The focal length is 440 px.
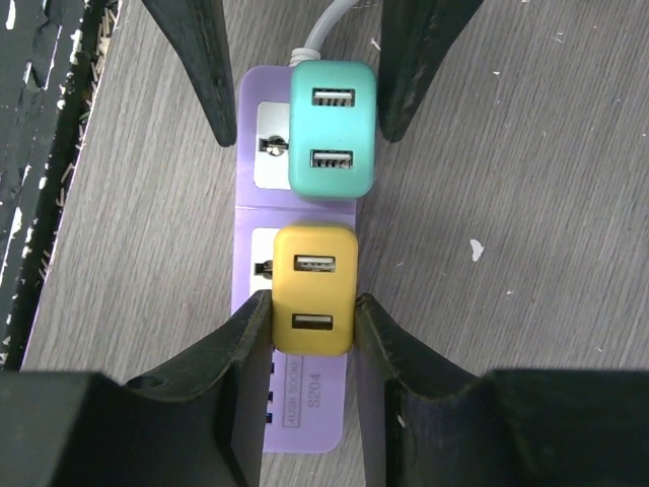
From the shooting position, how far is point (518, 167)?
0.209 m

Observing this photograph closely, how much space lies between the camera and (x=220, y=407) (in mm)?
63

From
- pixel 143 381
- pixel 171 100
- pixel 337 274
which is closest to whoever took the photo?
pixel 143 381

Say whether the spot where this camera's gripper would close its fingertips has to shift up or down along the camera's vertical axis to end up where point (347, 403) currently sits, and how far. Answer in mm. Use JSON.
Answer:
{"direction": "down", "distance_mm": 58}

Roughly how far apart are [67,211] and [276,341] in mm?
132

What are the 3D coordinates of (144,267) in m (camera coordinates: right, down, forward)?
(-0.084, 0.011, 0.204)

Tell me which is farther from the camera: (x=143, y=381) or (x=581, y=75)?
(x=581, y=75)

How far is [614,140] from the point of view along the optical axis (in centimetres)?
21.0

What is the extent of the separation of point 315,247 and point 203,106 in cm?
5.1

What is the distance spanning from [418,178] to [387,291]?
2.19 inches

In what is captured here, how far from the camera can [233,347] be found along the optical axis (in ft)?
0.309

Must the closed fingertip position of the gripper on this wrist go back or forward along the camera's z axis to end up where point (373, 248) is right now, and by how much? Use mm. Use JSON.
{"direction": "forward", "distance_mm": 60}

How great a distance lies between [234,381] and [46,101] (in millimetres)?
183

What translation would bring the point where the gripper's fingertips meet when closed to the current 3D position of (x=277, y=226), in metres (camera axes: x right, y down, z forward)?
(-0.014, -0.026, 0.021)

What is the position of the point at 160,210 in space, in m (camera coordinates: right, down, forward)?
(-0.076, -0.015, 0.203)

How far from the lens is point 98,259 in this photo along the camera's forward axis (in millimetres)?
203

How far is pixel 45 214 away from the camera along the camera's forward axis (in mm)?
201

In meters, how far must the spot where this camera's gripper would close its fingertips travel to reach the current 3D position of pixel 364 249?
0.066

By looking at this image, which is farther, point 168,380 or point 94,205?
point 94,205

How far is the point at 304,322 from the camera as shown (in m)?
0.133

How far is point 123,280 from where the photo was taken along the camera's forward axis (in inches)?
8.05

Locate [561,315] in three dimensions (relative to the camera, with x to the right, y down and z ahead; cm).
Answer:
(11.7, 3.5, 21.6)

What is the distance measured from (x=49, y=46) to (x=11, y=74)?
0.021 meters

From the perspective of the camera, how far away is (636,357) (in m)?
0.219

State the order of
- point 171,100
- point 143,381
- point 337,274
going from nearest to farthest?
point 143,381 → point 337,274 → point 171,100

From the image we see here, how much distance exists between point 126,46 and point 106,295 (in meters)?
0.114

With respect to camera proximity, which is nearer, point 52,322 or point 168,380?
point 168,380
